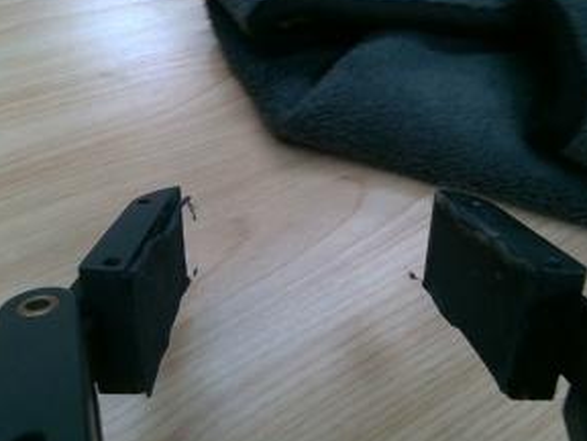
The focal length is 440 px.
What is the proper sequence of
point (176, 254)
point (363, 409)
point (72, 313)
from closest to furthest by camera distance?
point (72, 313)
point (176, 254)
point (363, 409)

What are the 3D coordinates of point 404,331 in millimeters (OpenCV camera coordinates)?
(31, 31, 127)

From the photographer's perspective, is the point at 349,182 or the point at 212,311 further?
the point at 349,182

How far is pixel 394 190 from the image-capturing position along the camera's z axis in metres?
0.152

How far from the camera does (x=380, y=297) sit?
131 mm

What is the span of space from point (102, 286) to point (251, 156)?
0.295 ft

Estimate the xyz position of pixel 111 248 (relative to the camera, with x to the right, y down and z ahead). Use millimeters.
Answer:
(-30, 5, 72)

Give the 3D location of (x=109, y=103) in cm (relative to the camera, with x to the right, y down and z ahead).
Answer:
(-6.6, -4.2, 15.2)

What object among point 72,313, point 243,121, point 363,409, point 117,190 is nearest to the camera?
point 72,313

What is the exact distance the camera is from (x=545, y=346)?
73 mm

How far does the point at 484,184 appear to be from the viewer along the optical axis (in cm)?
15.2

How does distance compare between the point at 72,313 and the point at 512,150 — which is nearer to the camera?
the point at 72,313

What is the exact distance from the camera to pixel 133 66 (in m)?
0.162

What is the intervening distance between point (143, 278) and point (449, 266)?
0.060 meters

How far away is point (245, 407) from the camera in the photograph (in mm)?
110

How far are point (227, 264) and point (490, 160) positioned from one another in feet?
0.301

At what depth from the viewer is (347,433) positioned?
0.111m

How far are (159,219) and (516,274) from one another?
0.205ft

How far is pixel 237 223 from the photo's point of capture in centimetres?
13.6

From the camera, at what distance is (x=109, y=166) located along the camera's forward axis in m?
0.139

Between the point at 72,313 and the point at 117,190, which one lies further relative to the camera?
the point at 117,190

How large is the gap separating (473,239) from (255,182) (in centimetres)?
7.7

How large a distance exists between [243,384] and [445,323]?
60 mm
